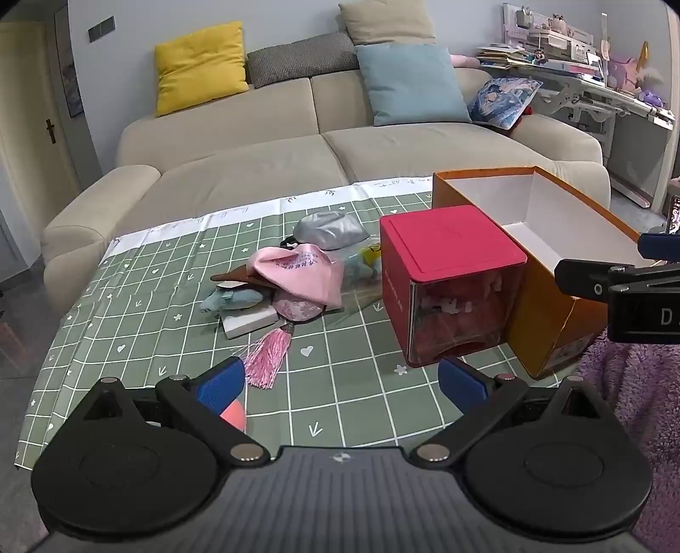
Q: I want to know how far the point at (262,75) is from the camera.
A: approx. 1121mm
Q: Can you tell if the point at (145,380) is closer to the camera than the point at (115,214)? Return a boolean.
A: true
Q: How far away does the point at (538,213) sit from the point where this was shot?
A: approx. 465mm
